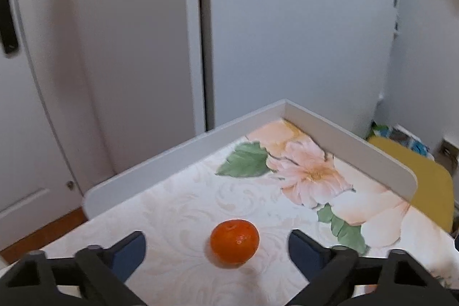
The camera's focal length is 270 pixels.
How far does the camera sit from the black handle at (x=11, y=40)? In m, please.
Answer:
~0.638 m.
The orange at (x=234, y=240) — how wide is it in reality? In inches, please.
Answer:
~1.5 in.
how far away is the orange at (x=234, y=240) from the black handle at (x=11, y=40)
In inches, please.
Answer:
~39.1 in.
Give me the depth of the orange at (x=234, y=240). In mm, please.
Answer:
~198 mm.
